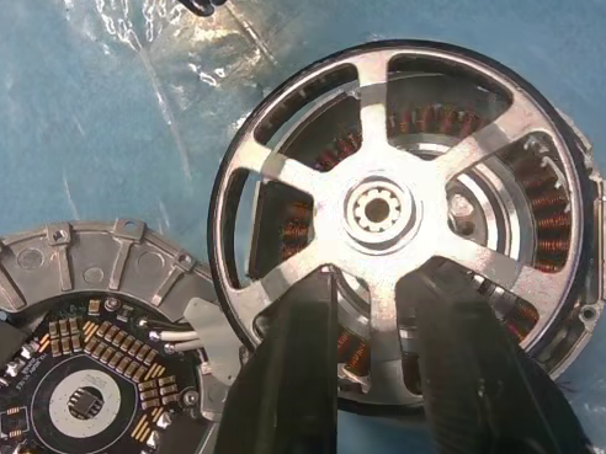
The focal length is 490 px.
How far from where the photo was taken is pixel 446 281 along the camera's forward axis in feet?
0.292

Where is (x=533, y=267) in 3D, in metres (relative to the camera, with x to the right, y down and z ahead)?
(0.050, 0.009, 0.103)

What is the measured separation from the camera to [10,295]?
0.121 metres

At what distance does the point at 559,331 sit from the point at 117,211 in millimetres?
166

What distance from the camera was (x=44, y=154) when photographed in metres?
0.221

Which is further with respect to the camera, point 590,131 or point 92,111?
point 92,111

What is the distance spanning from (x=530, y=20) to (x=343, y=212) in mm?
101

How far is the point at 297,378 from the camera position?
6.7 centimetres

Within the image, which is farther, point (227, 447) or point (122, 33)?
point (122, 33)

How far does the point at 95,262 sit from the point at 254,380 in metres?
0.077

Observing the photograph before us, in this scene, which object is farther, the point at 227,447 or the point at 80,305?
the point at 80,305

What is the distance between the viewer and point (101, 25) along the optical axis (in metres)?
0.228

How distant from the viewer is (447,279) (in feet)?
0.295

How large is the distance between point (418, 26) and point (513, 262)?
10.2cm

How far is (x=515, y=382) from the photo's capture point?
6.4cm

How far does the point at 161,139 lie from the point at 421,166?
128 mm

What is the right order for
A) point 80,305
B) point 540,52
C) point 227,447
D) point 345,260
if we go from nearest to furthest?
point 227,447
point 345,260
point 80,305
point 540,52

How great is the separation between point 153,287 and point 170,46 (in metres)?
0.123

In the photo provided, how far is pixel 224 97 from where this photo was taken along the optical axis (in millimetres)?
191

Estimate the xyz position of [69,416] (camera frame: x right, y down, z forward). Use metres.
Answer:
(-0.056, 0.046, 0.115)

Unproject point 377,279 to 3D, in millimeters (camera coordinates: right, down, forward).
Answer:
(15, 11, 98)

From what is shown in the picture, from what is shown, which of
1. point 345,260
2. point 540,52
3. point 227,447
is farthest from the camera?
point 540,52

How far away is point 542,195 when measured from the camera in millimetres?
107
